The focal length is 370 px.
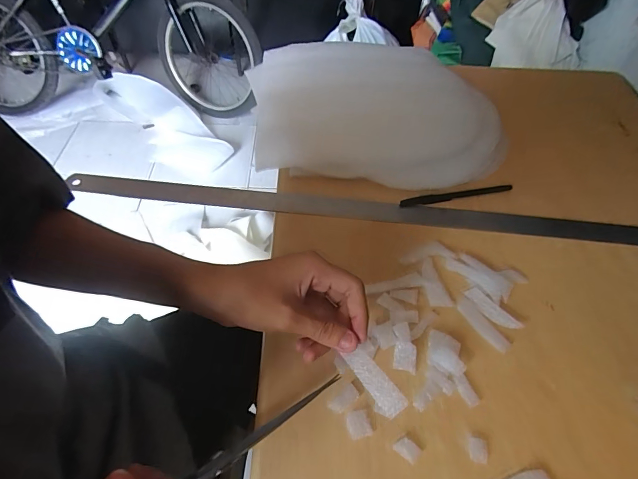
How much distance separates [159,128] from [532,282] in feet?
5.463

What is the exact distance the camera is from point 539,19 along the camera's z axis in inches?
42.07

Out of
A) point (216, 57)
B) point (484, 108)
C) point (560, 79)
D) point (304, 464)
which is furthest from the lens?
point (216, 57)

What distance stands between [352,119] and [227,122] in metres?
1.343

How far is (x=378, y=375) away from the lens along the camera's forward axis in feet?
0.877

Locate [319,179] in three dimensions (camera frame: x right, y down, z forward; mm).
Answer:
(1, -75, 460)

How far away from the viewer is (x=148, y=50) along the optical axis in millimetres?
1789

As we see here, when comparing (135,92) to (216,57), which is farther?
(135,92)

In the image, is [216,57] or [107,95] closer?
[216,57]

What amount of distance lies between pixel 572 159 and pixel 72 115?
192.5cm

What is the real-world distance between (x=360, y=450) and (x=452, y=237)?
0.246m

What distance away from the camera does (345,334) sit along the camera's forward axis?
0.903ft

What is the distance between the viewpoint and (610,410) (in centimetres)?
31.9

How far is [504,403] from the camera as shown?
31.9 centimetres

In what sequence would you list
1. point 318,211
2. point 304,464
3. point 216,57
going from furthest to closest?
point 216,57 → point 318,211 → point 304,464

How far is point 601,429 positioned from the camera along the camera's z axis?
310 millimetres

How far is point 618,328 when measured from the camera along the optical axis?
1.194ft

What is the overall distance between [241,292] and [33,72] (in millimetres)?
1867

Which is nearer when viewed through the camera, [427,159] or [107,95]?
[427,159]

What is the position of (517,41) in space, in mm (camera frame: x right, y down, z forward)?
(584, -582, 1093)

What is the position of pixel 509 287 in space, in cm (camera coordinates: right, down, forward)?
(19.4, 4.9, 37.8)

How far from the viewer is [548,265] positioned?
15.87 inches

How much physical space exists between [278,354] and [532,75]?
2.040 feet
